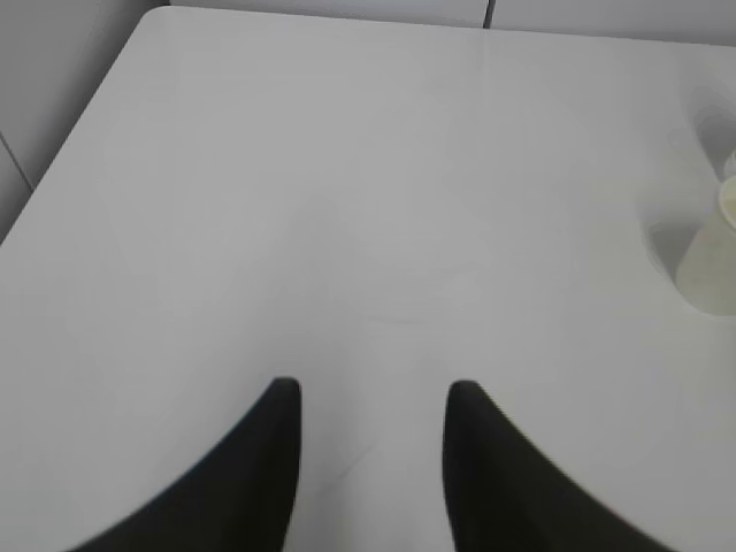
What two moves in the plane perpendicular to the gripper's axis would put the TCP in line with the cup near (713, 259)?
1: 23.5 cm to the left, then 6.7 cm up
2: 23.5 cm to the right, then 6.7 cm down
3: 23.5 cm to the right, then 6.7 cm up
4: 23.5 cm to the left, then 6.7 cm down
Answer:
2
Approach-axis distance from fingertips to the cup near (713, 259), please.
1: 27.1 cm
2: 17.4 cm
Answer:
1
